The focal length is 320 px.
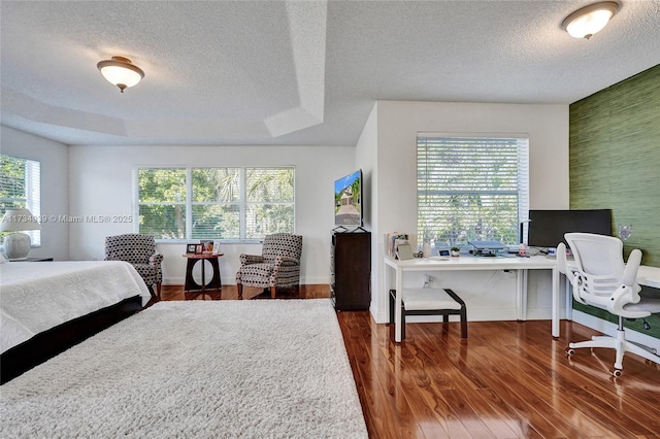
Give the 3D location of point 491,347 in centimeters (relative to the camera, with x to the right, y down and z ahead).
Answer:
(141, 112, 281)

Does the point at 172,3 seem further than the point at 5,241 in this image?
No

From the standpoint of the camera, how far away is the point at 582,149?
11.4ft

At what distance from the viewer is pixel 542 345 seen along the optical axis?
2.85 m

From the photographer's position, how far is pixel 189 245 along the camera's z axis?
16.8 ft

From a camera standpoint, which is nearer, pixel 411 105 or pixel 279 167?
pixel 411 105

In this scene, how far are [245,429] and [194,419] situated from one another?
0.31m

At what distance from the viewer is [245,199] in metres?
5.56

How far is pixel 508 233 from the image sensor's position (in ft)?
12.1

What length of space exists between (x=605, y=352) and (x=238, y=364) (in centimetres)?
303

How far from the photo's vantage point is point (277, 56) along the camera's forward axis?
268 cm

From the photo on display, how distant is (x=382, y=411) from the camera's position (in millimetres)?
1869

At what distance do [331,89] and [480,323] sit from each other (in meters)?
2.92

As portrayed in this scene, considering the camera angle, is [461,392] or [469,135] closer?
[461,392]

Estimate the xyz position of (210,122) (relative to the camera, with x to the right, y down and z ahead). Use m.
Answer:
(-1.81, -1.48, 4.88)

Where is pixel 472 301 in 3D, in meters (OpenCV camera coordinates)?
(1.59, 0.91, 3.57)

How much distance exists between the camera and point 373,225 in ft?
12.4

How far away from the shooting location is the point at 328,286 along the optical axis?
17.3ft

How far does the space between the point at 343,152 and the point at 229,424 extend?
455 cm

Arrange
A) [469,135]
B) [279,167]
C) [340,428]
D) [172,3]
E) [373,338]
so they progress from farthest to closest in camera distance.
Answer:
1. [279,167]
2. [469,135]
3. [373,338]
4. [172,3]
5. [340,428]

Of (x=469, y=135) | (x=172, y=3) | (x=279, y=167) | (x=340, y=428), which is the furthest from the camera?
(x=279, y=167)

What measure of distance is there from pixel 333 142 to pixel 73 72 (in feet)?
11.1

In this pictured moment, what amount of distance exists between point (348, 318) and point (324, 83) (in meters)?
2.48
